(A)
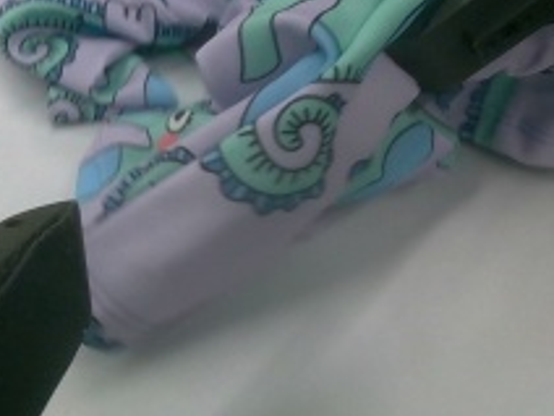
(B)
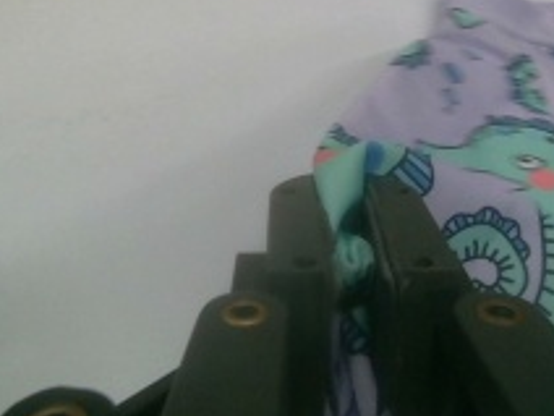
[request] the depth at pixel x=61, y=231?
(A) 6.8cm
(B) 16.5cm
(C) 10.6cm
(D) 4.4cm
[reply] B
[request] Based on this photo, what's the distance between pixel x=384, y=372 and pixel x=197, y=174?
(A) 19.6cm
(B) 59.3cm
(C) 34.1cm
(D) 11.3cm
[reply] D
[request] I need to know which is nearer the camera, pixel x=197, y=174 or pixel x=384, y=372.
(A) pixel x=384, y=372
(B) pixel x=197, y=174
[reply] A
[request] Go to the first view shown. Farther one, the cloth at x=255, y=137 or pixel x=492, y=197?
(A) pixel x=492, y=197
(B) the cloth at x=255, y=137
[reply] A
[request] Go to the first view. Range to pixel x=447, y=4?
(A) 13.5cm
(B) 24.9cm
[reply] A
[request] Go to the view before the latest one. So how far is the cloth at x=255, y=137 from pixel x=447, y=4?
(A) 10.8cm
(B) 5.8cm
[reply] B
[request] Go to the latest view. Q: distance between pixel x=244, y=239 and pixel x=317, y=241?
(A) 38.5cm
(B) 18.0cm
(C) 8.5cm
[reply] C
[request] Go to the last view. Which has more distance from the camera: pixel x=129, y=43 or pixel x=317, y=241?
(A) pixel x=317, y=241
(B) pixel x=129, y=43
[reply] B
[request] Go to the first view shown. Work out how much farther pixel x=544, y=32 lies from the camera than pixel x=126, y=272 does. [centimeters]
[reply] 2.2cm
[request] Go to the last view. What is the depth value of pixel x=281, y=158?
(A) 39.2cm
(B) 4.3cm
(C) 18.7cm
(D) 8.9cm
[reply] C
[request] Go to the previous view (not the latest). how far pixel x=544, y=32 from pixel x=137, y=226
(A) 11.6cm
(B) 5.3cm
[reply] A
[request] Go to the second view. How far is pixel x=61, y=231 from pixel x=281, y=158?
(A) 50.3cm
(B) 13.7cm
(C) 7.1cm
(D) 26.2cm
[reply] C
